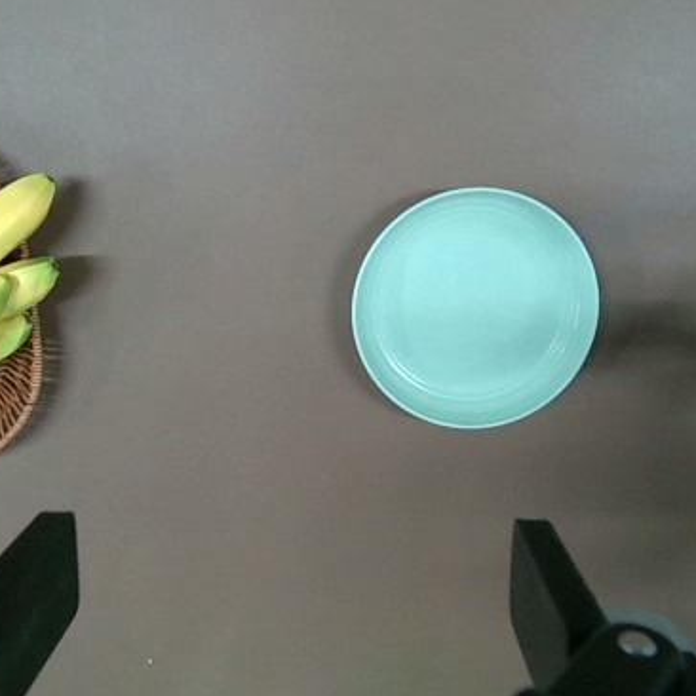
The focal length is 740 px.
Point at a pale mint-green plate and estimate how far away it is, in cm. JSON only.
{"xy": [478, 284], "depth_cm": 60.6}
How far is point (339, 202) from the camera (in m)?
0.596
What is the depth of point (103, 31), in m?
0.567
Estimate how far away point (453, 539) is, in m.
0.655
